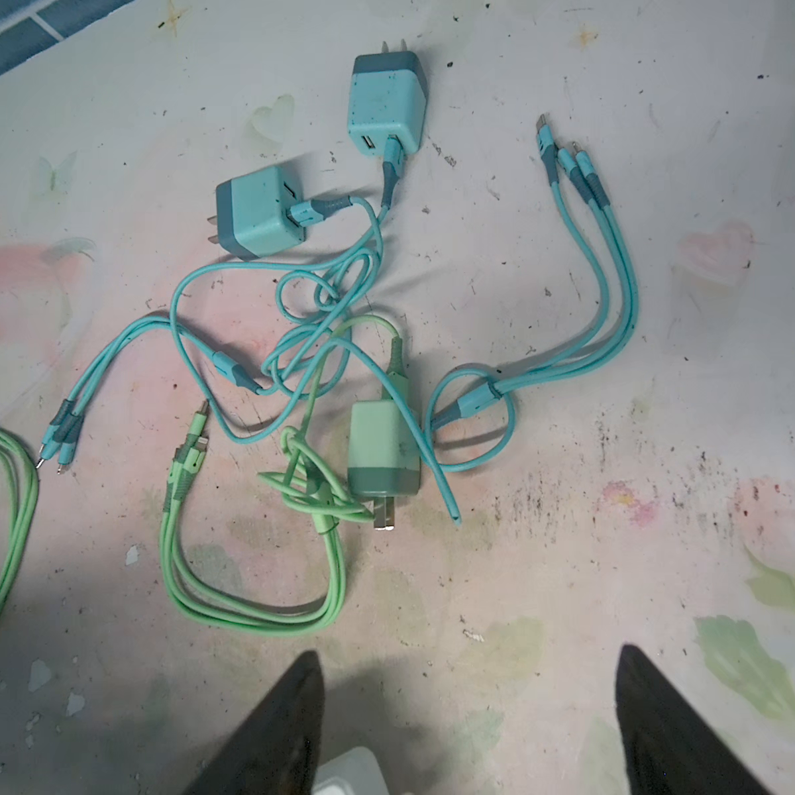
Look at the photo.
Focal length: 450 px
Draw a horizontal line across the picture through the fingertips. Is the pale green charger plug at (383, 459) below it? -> No
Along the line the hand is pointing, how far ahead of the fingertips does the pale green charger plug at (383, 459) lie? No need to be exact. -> 12 cm
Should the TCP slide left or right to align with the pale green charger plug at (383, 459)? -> Left
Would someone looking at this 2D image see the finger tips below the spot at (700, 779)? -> No
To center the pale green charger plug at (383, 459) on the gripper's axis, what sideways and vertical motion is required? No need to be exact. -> Left 4 cm, down 3 cm
